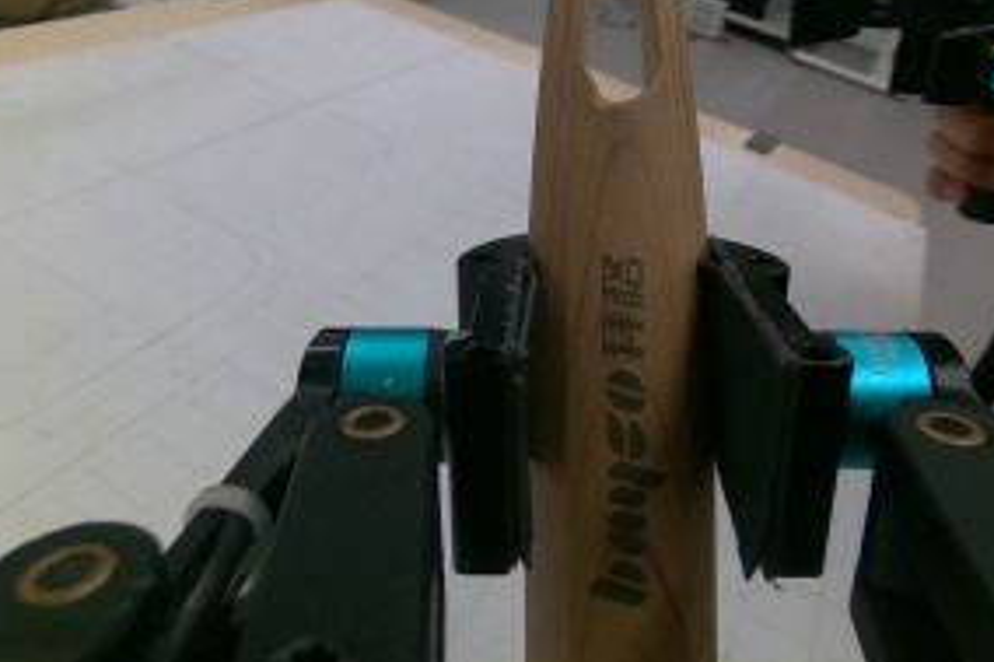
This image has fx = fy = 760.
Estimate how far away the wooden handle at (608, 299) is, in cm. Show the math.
Real size ≈ 1.8 cm
Edge pixels: (537, 299), (694, 299)
Size in pixels = 694 − 537 = 157 px
Distance = focal length × real size ÷ size in pixels = 760 × 1.8 ÷ 157 = 8.7 cm
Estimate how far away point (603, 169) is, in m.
0.09
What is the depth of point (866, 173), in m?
2.29
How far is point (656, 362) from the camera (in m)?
0.08
